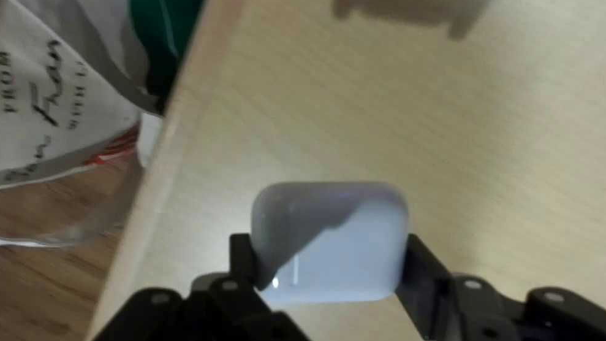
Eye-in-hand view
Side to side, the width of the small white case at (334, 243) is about 0.053 m.
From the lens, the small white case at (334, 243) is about 0.151 m away.
